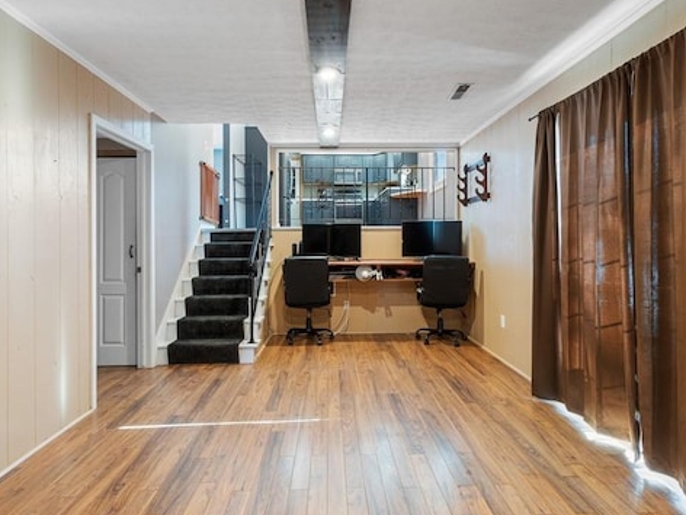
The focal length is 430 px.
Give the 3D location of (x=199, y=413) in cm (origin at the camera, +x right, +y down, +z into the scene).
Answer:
(-101, 110, 304)

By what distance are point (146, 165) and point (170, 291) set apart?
4.53 feet

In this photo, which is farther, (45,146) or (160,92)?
(160,92)

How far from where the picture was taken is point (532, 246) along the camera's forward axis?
3517 millimetres

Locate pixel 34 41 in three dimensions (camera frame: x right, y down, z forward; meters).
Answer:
(-1.77, -1.24, 2.37)

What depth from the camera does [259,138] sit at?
8.29m

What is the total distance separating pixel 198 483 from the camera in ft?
7.06

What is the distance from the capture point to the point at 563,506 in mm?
1979

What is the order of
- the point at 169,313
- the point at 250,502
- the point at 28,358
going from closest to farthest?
the point at 250,502
the point at 28,358
the point at 169,313

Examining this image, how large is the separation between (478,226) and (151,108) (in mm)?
3684

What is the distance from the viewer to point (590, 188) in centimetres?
264

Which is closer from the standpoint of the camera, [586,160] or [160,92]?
[586,160]

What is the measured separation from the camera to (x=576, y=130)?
9.22 feet

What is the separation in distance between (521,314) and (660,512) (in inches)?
82.0

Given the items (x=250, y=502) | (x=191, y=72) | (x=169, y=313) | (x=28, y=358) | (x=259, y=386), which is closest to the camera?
(x=250, y=502)

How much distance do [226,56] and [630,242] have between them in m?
2.68

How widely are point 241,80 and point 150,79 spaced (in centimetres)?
70

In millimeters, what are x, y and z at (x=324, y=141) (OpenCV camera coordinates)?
(-236, -1475, 5409)

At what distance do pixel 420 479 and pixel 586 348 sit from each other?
134 centimetres

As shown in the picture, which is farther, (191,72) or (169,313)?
(169,313)

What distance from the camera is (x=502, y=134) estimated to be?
4259 mm

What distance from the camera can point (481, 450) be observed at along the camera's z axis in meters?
2.51

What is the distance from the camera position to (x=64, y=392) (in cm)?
274
